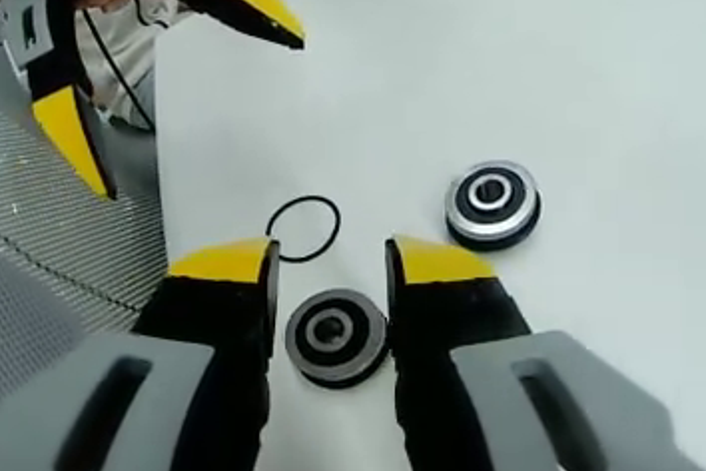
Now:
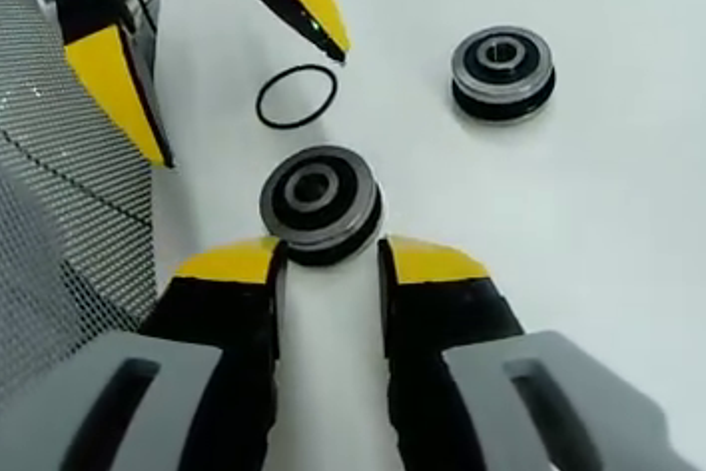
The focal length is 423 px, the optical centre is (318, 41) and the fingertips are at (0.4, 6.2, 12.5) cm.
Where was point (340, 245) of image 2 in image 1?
[358, 375]
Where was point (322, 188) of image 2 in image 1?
[338, 330]
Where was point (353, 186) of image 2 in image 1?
[366, 328]
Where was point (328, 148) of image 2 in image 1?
[340, 292]
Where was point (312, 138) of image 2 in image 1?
[322, 272]
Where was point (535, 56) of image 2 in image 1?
[522, 188]
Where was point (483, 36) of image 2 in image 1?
[473, 174]
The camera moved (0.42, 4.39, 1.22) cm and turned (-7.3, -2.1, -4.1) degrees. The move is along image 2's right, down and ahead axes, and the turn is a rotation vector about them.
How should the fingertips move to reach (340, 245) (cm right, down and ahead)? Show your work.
In image 1: (358, 375)
Lens distortion: too large to triangulate
Depth: about 12.2 cm
Right of the camera: about 0.7 cm
Down from the camera: about 6.4 cm
Offset = (right, down, depth) - fingertips = (0.7, 6.4, 12.2) - (0.4, 6.2, 12.5) = (0.3, 0.2, -0.3) cm
Between the fingers? yes
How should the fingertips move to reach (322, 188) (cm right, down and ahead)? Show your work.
In image 1: (338, 330)
Lens distortion: too large to triangulate
Depth: about 13.6 cm
Right of the camera: about 0.1 cm
Down from the camera: about 4.9 cm
Offset = (right, down, depth) - fingertips = (0.1, 4.9, 13.6) - (0.4, 6.2, 12.5) = (-0.3, -1.3, 1.1) cm
Between the fingers? maybe
